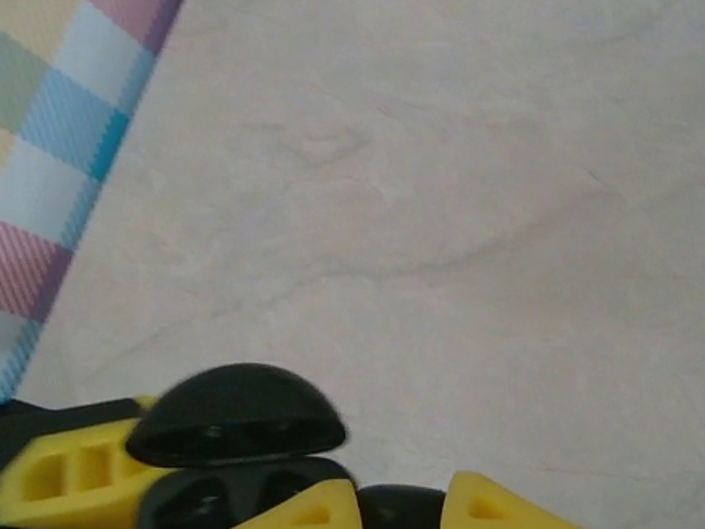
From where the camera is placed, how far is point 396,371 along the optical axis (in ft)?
1.450

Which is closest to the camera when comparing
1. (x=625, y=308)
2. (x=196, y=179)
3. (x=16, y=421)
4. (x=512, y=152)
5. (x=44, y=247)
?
(x=16, y=421)

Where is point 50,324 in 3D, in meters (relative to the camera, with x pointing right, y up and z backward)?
(-0.307, -0.062, -0.661)

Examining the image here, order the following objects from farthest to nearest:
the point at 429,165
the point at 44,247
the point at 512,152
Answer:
the point at 44,247, the point at 429,165, the point at 512,152

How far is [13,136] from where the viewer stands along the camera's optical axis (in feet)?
2.224

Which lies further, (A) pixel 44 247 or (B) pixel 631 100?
(A) pixel 44 247

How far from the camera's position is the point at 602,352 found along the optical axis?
0.375m

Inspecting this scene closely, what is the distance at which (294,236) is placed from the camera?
0.535 meters

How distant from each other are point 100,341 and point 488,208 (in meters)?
0.390

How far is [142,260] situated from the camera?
0.623 metres

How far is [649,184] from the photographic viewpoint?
1.298 ft

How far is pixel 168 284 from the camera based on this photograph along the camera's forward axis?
23.34 inches

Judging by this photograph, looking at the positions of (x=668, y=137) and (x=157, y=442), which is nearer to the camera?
(x=157, y=442)

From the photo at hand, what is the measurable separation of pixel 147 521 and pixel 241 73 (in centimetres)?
57.2

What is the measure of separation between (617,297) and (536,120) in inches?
5.81

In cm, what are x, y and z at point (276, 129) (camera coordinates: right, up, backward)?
(-6.9, 12.4, -59.1)

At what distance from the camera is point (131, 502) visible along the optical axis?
0.144 meters

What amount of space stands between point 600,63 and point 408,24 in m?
0.180

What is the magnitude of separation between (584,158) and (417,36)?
200 millimetres

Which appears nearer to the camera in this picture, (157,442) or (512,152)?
(157,442)

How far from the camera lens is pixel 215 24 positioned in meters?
0.700

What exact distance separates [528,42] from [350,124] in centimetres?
15.9

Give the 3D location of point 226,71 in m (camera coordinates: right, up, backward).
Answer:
(-0.128, 0.197, -0.661)
